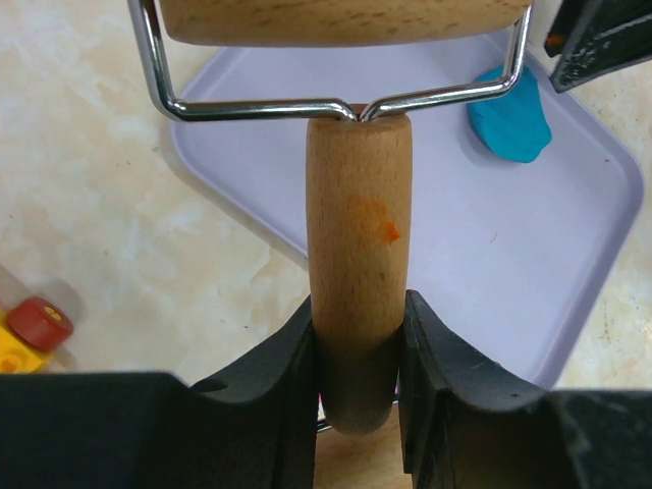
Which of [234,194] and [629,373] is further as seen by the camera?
[629,373]

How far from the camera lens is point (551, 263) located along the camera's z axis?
0.316 meters

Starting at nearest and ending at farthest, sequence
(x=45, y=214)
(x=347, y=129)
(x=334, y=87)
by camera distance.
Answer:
(x=347, y=129), (x=45, y=214), (x=334, y=87)

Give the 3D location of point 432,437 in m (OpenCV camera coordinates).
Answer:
(0.019, 0.034, 0.076)

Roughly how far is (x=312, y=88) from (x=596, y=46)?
0.171 m

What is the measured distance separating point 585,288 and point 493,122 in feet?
0.486

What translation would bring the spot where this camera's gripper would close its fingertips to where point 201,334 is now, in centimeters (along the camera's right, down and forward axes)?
(-8.4, 3.2, 10.9)

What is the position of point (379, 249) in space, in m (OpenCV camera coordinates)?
(0.012, 0.001, 0.096)

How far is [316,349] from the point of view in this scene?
0.363ft

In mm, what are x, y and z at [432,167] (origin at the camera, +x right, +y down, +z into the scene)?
(74, -53, 298)

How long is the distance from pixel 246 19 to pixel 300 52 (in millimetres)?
230

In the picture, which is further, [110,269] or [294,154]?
[294,154]

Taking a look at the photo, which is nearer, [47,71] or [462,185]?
[47,71]

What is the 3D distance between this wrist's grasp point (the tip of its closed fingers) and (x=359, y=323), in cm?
4.5

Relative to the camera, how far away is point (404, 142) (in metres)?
0.091

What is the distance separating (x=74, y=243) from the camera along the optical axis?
247 millimetres

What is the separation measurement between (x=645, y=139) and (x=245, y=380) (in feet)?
1.358

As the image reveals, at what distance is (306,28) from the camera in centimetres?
7.1

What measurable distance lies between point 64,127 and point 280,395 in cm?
24.0

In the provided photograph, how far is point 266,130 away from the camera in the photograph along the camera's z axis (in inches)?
10.83

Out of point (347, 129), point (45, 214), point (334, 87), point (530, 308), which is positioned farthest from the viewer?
point (530, 308)

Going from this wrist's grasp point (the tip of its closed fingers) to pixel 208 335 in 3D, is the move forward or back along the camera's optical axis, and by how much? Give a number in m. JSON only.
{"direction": "forward", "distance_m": 0.110}

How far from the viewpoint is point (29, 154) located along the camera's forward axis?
0.245 meters

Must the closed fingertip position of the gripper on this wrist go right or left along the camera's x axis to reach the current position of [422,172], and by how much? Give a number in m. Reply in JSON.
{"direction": "right", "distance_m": 0.052}

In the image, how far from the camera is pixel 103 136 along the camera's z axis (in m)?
0.254

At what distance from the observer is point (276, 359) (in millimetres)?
90

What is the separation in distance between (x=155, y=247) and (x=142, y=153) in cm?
5.4
